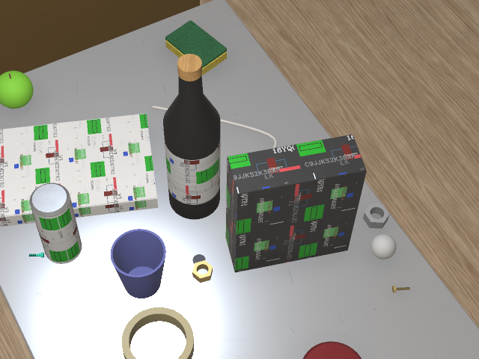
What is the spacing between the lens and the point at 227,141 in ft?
4.66

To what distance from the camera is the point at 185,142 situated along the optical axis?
118.4cm

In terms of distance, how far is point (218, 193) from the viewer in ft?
4.36

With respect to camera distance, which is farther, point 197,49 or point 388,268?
point 197,49

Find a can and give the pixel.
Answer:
[56,223]

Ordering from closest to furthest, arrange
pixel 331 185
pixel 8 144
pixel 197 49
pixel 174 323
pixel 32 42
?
pixel 331 185 → pixel 174 323 → pixel 8 144 → pixel 197 49 → pixel 32 42

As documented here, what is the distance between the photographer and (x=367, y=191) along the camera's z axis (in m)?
1.37

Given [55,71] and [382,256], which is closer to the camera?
[382,256]

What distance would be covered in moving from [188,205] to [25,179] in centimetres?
24.8

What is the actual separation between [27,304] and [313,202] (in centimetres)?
42.0

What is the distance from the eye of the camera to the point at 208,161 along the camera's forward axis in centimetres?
122.9

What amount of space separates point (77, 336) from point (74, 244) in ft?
0.41

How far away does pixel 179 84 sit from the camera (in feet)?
3.73

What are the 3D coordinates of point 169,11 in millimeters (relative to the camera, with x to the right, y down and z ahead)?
(-133, -319, 1726)

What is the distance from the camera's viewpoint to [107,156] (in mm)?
1367

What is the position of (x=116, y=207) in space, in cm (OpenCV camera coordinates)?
(-18.0, 4.1, 133.0)

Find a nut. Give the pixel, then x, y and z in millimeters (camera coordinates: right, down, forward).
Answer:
[204, 266], at (-49, 123, 1285)

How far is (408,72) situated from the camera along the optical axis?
2368mm

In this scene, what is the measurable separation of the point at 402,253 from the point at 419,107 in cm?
105.6
